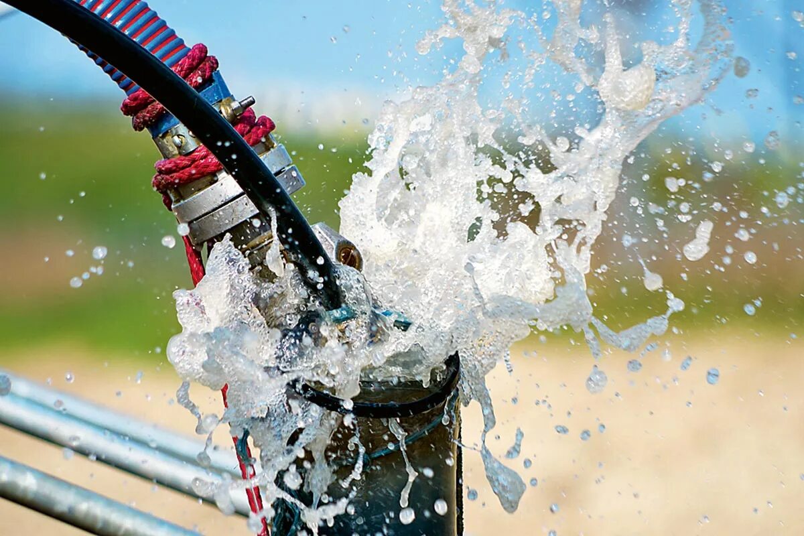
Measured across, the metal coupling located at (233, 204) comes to 3.8 in.
